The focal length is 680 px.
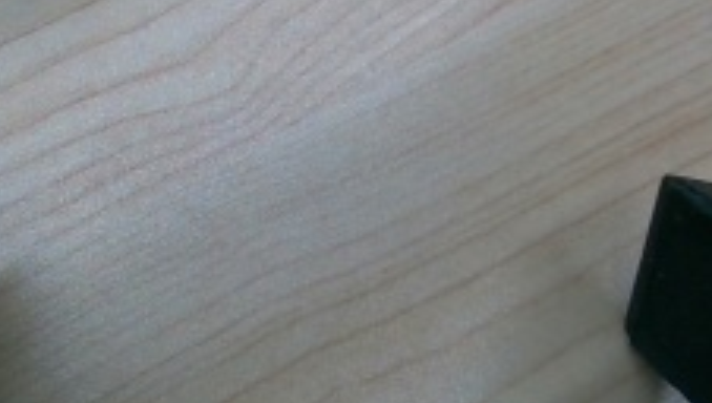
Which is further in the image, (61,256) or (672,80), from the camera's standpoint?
(672,80)

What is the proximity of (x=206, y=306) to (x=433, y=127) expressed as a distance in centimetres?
4.6

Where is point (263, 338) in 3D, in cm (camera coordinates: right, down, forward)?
(-1.3, 1.9, 9.5)

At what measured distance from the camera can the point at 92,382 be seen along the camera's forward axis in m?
0.089

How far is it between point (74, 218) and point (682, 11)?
0.110m

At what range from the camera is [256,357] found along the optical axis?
3.71 inches

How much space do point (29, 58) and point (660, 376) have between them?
0.108m

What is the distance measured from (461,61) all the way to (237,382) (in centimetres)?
6.5

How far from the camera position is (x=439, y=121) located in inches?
4.48

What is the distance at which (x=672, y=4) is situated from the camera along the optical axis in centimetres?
13.1

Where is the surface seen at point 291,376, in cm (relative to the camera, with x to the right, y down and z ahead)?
(-0.9, 2.4, 9.4)

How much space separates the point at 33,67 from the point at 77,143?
0.016m

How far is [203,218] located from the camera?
101 millimetres

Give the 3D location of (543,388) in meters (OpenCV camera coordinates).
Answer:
(0.026, 0.026, 0.100)

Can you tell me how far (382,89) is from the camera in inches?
4.50

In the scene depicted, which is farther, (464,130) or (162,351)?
(464,130)

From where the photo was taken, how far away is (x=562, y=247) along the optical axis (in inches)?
4.28

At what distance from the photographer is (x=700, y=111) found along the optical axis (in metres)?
0.123

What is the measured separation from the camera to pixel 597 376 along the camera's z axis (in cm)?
10.2

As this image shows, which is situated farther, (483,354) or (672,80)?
(672,80)

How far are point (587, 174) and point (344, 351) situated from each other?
4.8 cm
